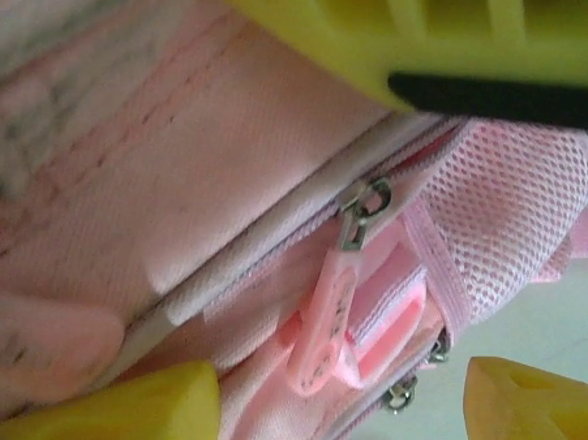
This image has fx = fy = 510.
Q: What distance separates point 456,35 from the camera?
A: 46 mm.
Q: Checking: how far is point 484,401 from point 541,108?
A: 53 mm.
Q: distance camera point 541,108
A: 48 mm.
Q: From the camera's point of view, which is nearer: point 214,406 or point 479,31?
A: Point 479,31.
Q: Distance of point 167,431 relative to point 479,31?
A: 63 mm.
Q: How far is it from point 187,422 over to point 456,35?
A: 66 mm.
